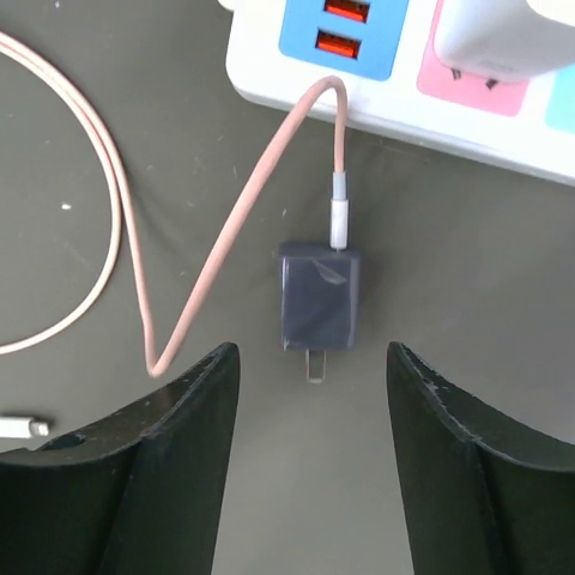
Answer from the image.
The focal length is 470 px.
<question>In the picture, if the white charger slid a little to the right, would the sideways gap between the white charger and the plug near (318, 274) widen?</question>
<answer>Yes</answer>
<question>Which way, left or right in the camera view, would the white charger need to slide to close the horizontal gap with the plug?</question>
<answer>Left</answer>
<question>If the photo is revealed on screen with an upward wipe, which of the white charger or the plug shows up first?</question>
<answer>The plug</answer>
